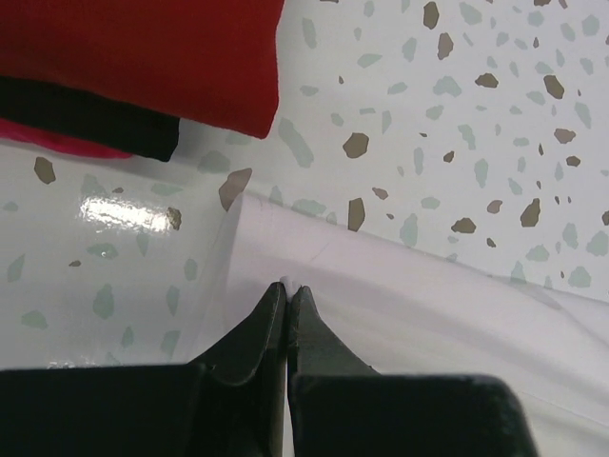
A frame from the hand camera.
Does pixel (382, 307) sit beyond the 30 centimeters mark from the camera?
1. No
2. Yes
1.
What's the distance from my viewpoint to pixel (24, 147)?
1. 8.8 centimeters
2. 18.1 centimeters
2.
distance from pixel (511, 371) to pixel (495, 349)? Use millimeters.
20 millimeters
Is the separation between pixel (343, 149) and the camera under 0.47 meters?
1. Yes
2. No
1.
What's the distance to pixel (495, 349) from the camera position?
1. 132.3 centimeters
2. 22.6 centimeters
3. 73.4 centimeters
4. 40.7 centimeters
2.
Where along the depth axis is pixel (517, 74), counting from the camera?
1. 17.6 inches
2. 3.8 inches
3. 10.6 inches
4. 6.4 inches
3.
